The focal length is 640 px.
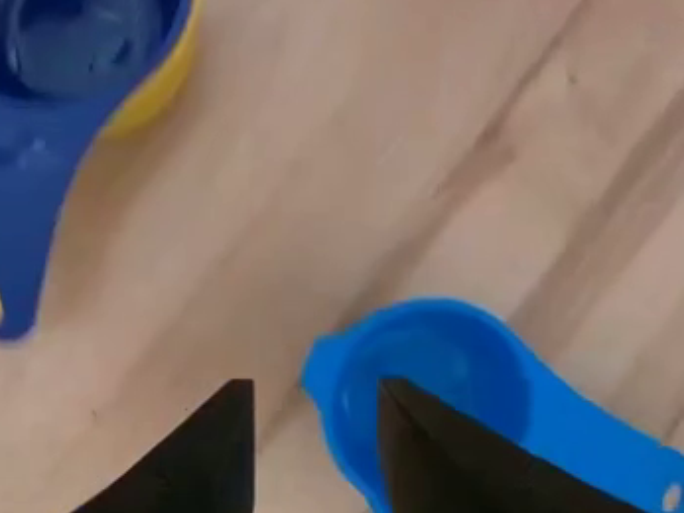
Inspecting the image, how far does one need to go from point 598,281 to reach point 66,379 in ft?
0.62

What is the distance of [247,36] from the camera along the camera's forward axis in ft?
0.72

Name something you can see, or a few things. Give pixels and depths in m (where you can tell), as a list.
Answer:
- yellow cup [168,73]: 0.175 m
- dark blue cup [46,56]: 0.199 m
- light blue measuring cup [448,389]

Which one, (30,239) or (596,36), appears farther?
(596,36)

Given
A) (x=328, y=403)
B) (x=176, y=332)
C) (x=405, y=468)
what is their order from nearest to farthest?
1. (x=405, y=468)
2. (x=328, y=403)
3. (x=176, y=332)

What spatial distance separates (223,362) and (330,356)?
4.7cm

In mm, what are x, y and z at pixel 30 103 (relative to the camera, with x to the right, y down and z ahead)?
(-80, -40, 158)

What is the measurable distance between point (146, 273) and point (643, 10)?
0.20 metres

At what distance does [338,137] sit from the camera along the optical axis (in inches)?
8.86

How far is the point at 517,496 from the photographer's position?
0.219ft

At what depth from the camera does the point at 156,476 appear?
0.219 ft

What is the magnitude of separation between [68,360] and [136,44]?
0.11 meters

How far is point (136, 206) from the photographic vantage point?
21.1 centimetres

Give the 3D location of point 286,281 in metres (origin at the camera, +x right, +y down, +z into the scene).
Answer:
(-0.020, 0.009, 0.220)

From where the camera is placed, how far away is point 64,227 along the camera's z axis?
0.678 ft

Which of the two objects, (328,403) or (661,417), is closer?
(328,403)

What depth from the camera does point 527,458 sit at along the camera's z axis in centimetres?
7.6

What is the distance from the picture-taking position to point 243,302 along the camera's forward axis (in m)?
0.22
